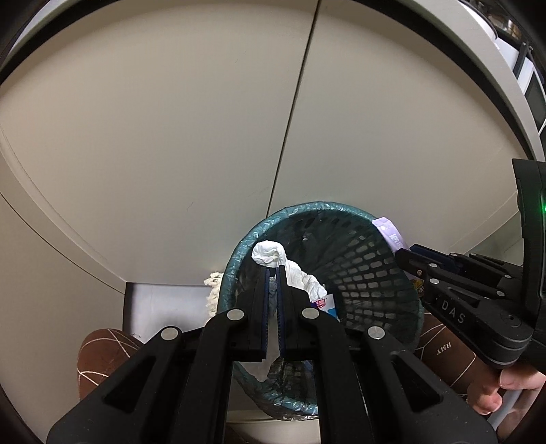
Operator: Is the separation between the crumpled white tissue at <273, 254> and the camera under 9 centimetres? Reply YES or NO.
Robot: NO
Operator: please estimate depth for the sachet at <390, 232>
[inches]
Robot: 7.4 inches
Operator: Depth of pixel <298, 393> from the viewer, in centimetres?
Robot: 18.3 centimetres
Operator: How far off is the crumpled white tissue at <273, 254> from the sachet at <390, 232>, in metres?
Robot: 0.132 metres
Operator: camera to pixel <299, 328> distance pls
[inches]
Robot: 3.0 inches
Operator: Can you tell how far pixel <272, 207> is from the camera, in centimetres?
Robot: 29.0 centimetres
